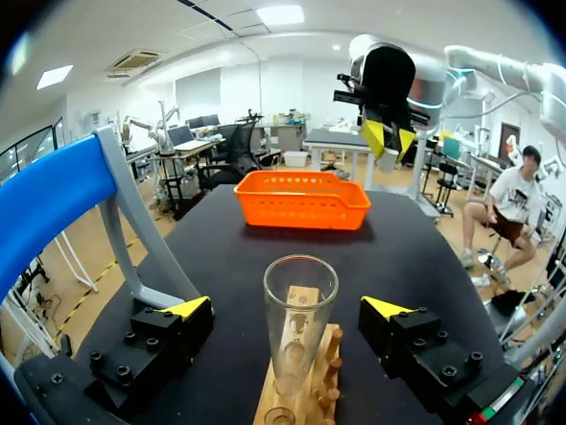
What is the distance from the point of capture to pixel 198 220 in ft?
1.642

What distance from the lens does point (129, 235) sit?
6.004 feet

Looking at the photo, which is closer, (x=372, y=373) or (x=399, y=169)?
(x=372, y=373)

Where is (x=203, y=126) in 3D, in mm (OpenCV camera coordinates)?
(-2205, -2451, 5054)

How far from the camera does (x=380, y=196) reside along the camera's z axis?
607 millimetres

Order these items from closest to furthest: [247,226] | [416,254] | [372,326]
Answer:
[372,326]
[416,254]
[247,226]

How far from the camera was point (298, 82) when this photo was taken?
4200 mm

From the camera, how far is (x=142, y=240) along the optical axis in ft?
0.587

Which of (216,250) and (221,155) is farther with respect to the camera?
(221,155)

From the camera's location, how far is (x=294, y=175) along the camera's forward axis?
1.737ft

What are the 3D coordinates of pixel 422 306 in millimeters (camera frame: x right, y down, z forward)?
(222, 145, 242)

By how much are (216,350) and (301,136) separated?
400.8 cm

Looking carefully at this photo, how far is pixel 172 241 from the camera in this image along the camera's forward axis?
419mm

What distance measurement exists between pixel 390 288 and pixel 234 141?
5.486 ft

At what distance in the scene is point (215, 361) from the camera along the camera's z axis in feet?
0.632

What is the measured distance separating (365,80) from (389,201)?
1.473 ft

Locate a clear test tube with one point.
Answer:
[300, 307]

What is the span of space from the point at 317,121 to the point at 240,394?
202.80 inches
